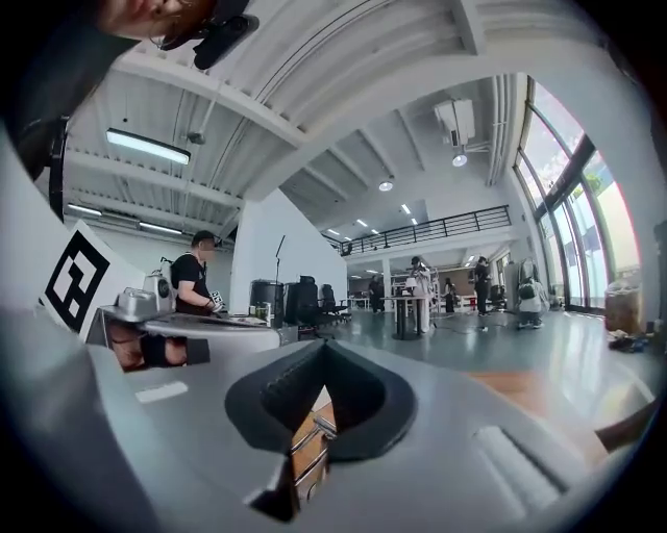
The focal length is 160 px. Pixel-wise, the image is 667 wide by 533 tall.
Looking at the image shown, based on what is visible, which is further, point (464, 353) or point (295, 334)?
point (464, 353)

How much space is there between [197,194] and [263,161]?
148.2 cm

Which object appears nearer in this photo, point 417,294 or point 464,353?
point 464,353

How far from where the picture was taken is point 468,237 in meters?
4.701

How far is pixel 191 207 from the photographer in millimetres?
2890

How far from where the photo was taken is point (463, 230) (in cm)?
492.7

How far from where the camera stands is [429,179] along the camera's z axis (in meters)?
5.737

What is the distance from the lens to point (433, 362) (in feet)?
4.889

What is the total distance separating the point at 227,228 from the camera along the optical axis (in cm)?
363.4

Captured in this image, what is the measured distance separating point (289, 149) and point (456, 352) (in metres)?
3.434

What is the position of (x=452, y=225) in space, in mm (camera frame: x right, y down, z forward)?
(4759, -1447, 5208)

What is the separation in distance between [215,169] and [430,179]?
7.520 meters

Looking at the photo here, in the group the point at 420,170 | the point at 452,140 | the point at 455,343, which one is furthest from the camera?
the point at 420,170

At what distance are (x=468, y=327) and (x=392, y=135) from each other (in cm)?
629.3

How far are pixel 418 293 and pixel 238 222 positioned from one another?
4150mm

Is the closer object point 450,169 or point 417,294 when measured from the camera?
point 417,294

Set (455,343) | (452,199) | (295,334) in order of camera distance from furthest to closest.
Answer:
(452,199)
(455,343)
(295,334)

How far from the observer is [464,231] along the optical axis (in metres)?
4.902

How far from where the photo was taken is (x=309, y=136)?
1.470 meters

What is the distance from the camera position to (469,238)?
468.1 centimetres

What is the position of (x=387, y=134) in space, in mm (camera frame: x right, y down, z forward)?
(1980, -4540, 4530)

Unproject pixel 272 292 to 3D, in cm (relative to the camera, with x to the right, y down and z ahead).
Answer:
(-108.6, 55.1, 277.8)

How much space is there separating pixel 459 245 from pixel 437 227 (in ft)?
3.683
